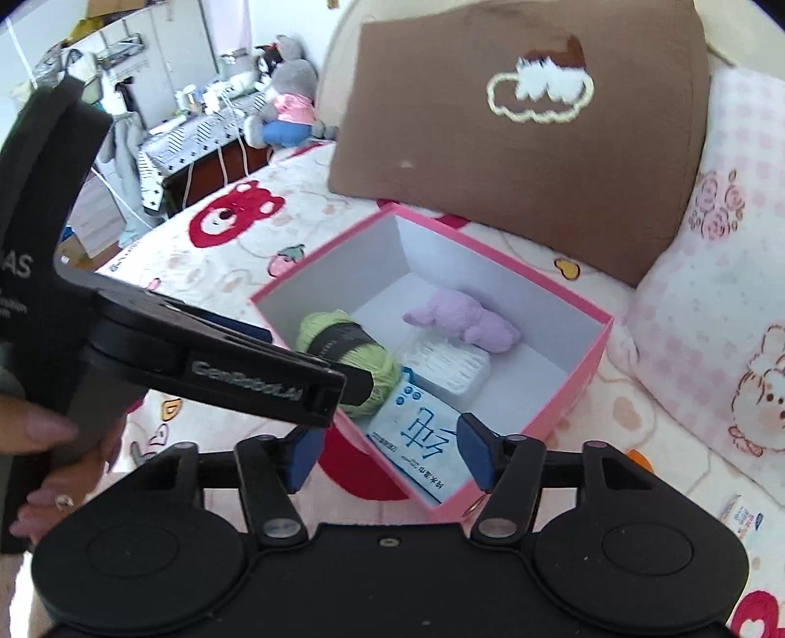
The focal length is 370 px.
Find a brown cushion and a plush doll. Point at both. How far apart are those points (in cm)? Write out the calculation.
Brown cushion: pixel (598, 184), depth ≈ 33.6 cm
Plush doll: pixel (456, 313), depth ≈ 36.5 cm
Gap across the image ≈ 22.3 cm
Depth gap = 36.5 − 33.6 = 2.9 cm
Total distance = √(gap across the image² + depth gap²) = √(22.3² + 2.9²) = 22.5 cm
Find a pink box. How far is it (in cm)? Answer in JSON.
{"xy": [385, 266], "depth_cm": 46.8}
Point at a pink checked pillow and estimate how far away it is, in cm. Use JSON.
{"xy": [699, 308], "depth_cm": 24.7}
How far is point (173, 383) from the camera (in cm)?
8.4
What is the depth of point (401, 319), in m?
0.448
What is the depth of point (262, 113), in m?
1.033
